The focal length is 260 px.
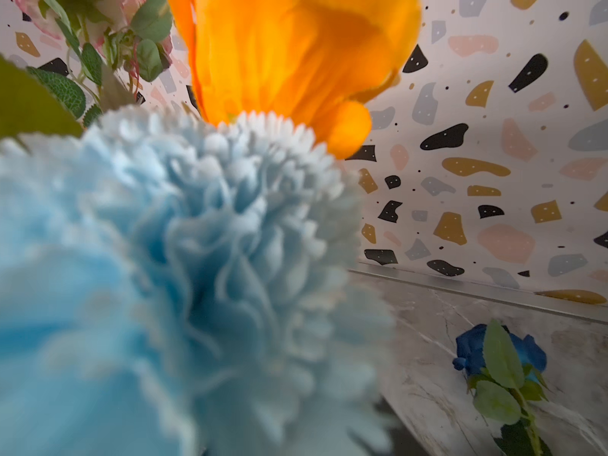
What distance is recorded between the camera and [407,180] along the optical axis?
1.265 feet

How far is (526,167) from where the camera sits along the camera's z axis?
314 mm

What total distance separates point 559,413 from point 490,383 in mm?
83

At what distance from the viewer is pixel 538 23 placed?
9.72 inches

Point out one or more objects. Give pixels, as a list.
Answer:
- frilly pale blue carnation [112,296]
- frilly pale sky-blue carnation [159,276]

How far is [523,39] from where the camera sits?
10.09 inches

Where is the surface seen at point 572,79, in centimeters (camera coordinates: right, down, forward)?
(23.9, -12.4, 25.9)

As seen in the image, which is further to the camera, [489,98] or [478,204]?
[478,204]

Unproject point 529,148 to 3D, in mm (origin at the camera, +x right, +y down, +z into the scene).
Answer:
(237, -80, 301)

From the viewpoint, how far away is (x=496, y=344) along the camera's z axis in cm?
26.8

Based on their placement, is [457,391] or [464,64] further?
[457,391]

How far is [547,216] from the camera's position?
333mm

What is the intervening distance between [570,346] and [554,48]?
0.286 meters

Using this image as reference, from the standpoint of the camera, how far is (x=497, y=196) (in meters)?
0.344

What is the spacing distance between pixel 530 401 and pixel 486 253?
0.171m

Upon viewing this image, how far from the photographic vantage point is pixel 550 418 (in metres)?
0.277

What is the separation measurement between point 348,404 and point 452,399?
1.090 feet
